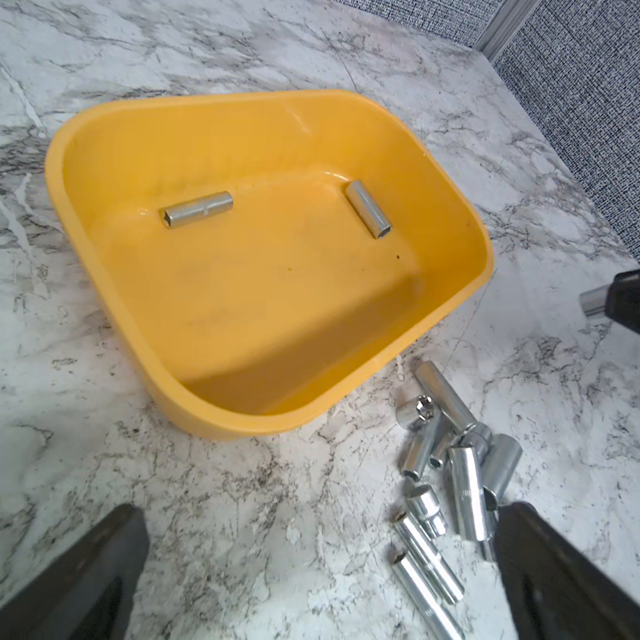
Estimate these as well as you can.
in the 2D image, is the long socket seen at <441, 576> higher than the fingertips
no

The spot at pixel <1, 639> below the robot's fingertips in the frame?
yes

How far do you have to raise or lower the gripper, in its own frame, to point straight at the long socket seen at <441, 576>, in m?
down: 0.115

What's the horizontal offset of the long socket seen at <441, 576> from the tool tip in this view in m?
right: 0.064

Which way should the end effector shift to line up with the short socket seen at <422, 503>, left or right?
right

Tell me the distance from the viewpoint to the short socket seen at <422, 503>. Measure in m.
0.206

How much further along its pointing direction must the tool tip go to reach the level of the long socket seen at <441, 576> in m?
0.052

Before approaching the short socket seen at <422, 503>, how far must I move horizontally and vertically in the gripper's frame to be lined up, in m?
right: 0.058, down: 0.095

